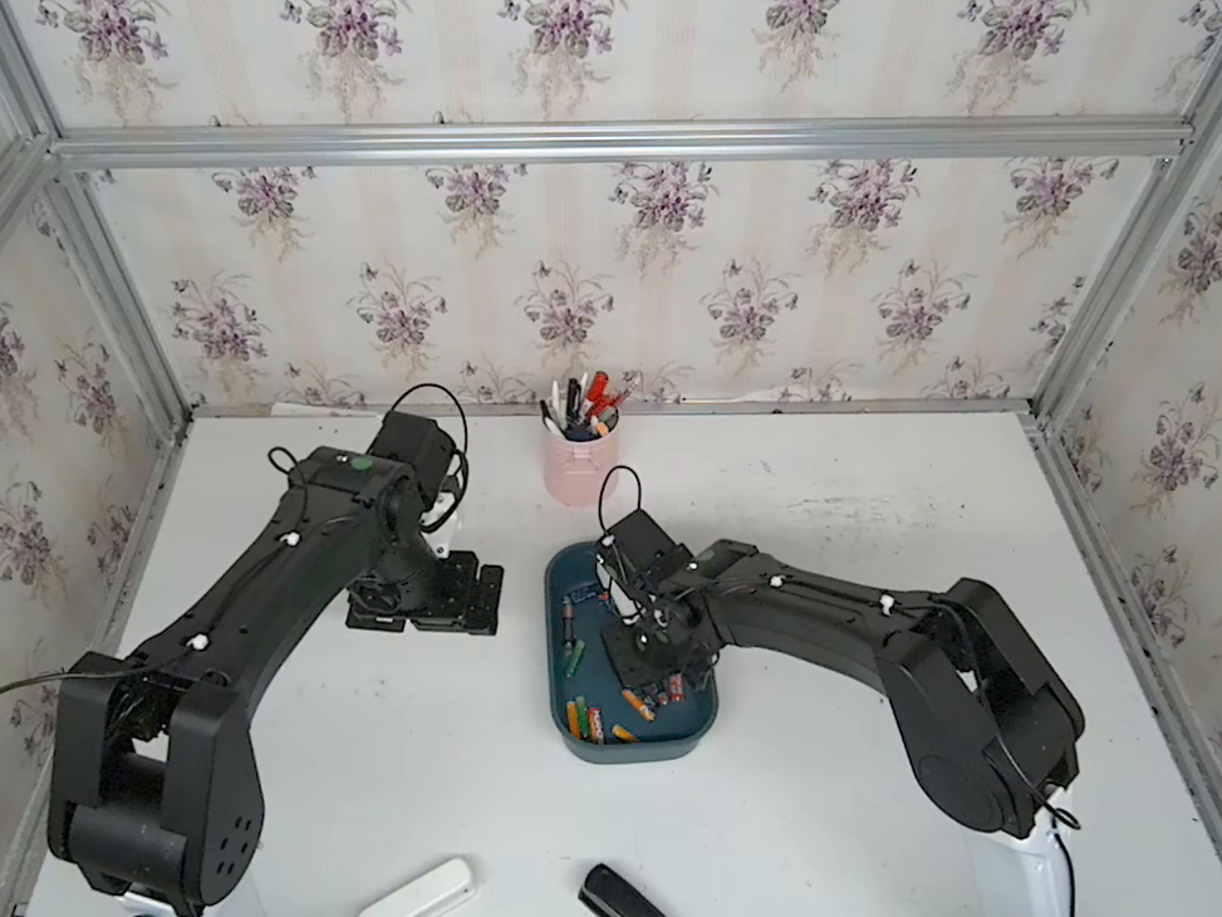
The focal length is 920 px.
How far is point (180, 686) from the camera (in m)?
0.481
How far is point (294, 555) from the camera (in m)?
0.563
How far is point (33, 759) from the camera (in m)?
0.953
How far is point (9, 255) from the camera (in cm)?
85.8
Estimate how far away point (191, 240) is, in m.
1.063
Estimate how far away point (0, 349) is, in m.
0.916
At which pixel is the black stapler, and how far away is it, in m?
(628, 913), 0.790 m
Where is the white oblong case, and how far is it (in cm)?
(411, 907), 79.5 cm
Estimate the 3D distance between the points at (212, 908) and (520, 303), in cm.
81.7
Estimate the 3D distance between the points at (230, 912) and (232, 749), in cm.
15.1
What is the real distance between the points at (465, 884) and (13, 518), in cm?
58.9
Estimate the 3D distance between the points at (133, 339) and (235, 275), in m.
0.158
